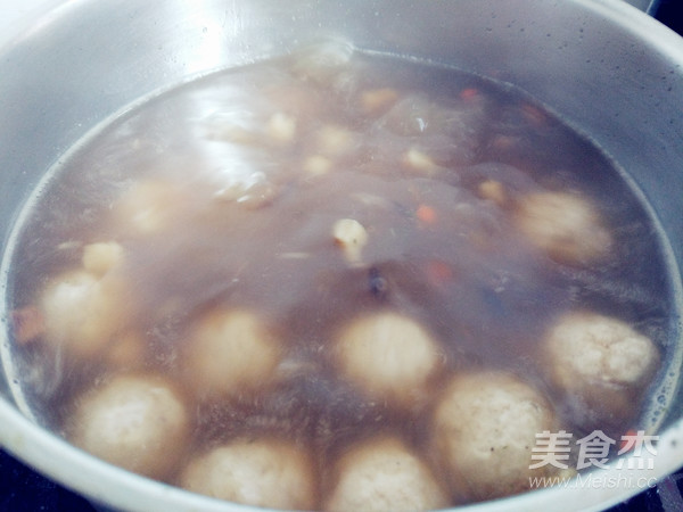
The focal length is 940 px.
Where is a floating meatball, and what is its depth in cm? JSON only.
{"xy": [490, 434], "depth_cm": 29.3}
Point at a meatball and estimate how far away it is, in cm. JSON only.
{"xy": [255, 475], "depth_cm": 28.6}
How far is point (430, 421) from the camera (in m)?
0.31
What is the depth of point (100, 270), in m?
0.35
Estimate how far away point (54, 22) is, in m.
0.38
